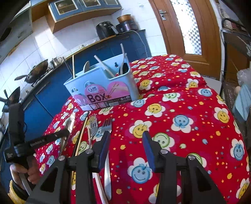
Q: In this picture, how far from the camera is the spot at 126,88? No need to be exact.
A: Roughly 215mm from the viewpoint.
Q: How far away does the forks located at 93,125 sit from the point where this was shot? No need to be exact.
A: Somewhere near 216mm.
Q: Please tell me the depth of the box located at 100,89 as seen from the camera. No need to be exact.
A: 219mm.
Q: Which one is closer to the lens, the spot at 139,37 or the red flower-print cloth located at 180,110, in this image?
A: The red flower-print cloth located at 180,110 is nearer.
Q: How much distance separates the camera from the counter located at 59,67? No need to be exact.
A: 584mm from the camera.
